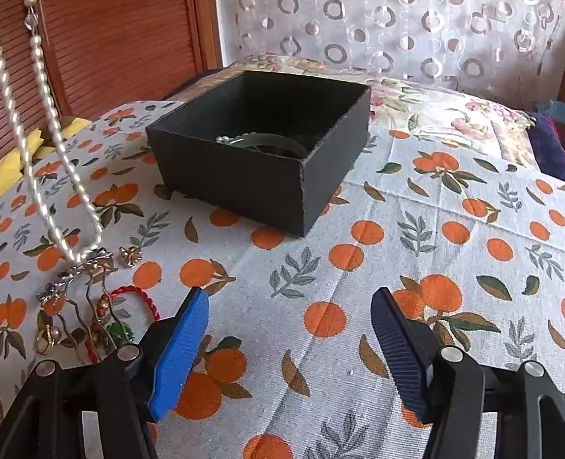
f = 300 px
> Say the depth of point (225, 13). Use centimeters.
181.5 centimeters, roughly.
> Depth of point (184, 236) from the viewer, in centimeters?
I'd say 19.5 centimeters.
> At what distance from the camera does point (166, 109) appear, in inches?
14.1 inches, roughly.
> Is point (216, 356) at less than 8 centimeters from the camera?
no
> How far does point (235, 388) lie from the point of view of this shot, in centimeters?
That's 12.5 centimeters.
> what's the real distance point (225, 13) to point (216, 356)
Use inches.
Just about 94.6 inches.
